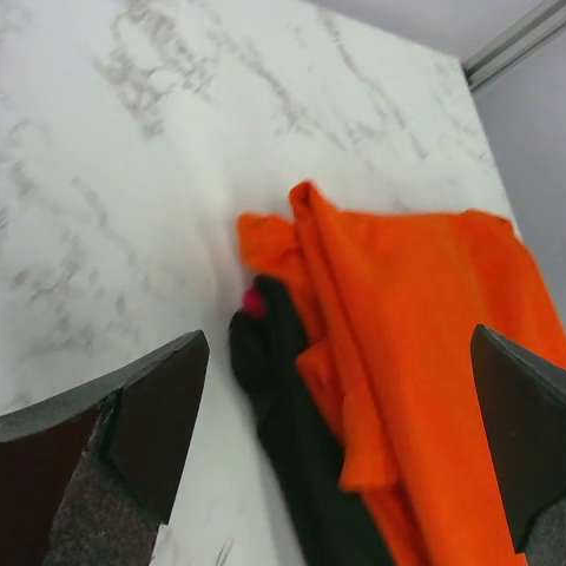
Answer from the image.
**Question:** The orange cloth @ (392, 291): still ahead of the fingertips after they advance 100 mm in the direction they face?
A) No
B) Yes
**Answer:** A

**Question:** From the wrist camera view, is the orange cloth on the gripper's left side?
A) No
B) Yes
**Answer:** A

